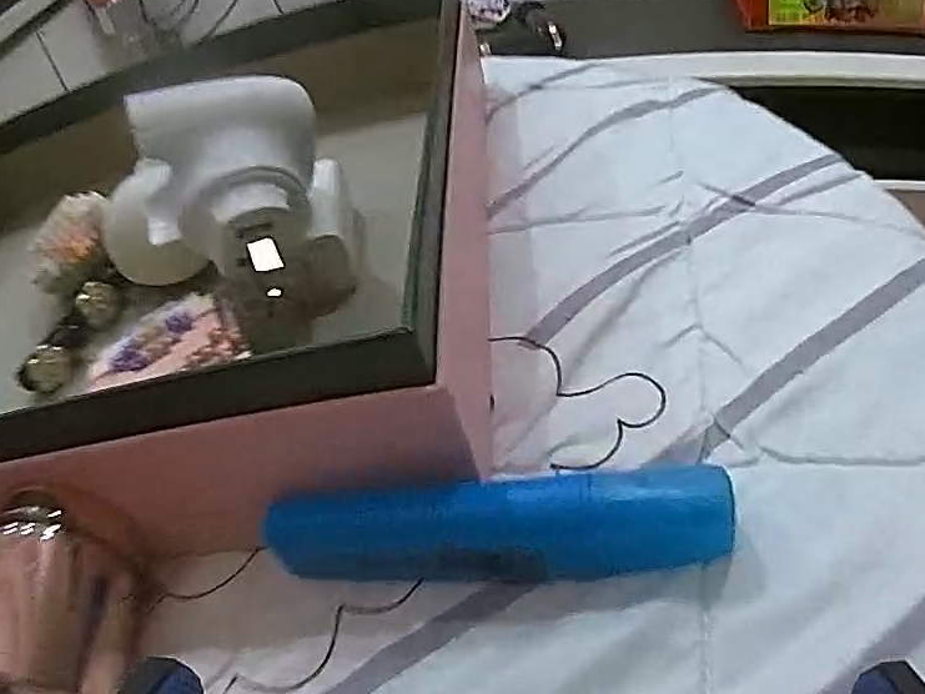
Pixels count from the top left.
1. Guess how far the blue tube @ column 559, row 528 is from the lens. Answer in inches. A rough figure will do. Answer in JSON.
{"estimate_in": 6}
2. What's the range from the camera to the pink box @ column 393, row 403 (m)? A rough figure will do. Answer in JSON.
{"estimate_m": 0.15}
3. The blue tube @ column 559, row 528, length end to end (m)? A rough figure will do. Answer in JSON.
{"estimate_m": 0.10}
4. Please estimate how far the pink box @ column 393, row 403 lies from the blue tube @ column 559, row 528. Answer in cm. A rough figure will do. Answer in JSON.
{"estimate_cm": 4}
